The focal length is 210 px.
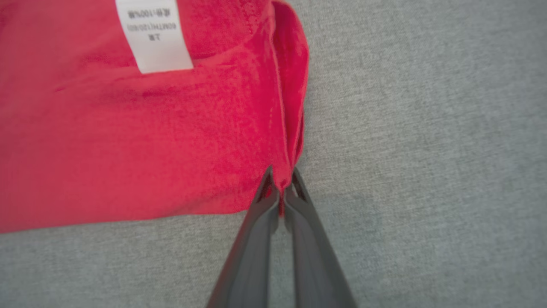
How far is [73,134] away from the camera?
4.49 inches

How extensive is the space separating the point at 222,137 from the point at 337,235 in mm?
75

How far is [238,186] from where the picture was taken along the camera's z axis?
106 mm

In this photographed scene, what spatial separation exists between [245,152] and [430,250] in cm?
10.1

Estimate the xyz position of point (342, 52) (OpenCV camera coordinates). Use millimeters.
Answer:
(38, -55, 115)

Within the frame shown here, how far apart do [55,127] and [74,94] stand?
2.2 centimetres

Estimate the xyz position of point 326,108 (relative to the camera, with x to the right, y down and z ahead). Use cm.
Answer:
(2.8, -2.4, 11.1)

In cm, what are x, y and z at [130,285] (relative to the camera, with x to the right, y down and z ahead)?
(-7.5, 7.0, 10.8)

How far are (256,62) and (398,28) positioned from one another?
0.268 feet

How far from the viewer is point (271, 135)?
10.8 centimetres

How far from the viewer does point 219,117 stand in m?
0.111

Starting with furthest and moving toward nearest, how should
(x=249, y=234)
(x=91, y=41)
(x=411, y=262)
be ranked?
(x=91, y=41)
(x=411, y=262)
(x=249, y=234)

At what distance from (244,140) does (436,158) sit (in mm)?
96

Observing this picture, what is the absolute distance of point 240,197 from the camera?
0.106 m

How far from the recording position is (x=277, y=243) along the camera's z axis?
103mm

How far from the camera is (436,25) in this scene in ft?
0.372

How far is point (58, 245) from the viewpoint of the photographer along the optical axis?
113 mm

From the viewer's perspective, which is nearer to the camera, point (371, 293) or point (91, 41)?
point (371, 293)

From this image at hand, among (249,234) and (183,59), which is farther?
(183,59)

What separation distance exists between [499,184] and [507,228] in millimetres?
21

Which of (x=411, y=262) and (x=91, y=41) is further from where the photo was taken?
(x=91, y=41)

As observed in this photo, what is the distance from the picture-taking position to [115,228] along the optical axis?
0.111 metres

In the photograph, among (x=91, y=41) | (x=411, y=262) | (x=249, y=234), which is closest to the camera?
(x=249, y=234)
